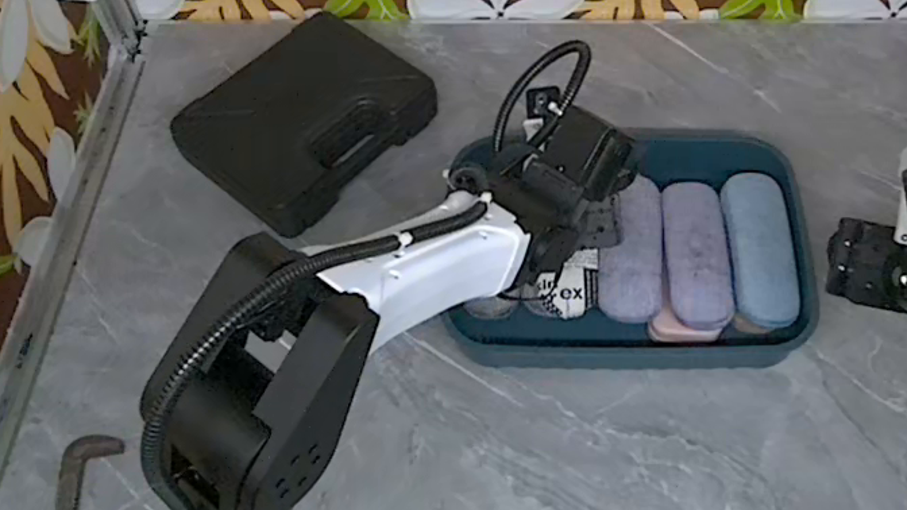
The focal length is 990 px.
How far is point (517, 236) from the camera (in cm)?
67.0
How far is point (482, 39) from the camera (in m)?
1.276
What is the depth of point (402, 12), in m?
1.261
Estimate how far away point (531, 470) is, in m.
0.888
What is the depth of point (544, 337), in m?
0.936
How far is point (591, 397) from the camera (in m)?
0.926
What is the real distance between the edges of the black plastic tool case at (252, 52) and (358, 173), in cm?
19.0
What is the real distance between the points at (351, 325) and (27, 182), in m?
0.709
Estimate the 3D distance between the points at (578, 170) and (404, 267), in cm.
20.0
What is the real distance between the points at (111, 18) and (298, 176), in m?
0.395
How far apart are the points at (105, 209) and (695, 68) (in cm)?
68.7
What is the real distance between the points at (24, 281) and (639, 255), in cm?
65.6
